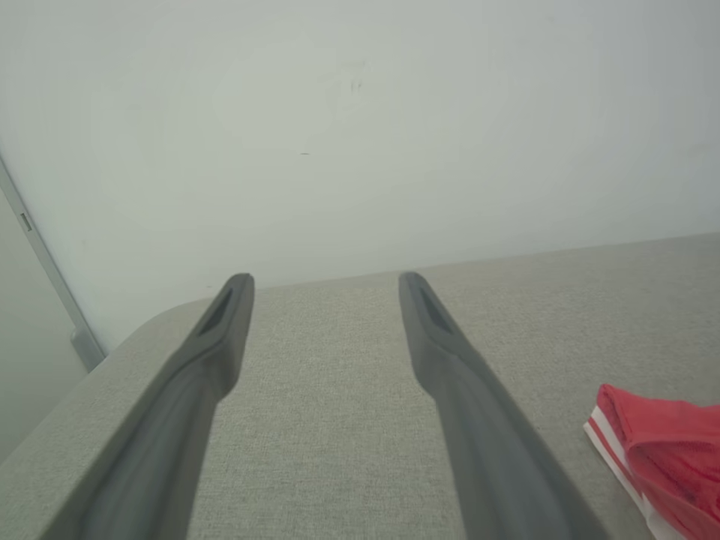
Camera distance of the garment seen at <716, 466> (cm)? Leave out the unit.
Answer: 17.2
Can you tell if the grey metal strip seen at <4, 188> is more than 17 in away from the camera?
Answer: Yes.
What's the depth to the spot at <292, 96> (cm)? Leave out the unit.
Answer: 60.4
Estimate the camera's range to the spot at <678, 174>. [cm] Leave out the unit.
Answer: 62.0
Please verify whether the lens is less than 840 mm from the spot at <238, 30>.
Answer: Yes.
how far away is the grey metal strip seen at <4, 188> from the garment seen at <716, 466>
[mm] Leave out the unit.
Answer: 1054
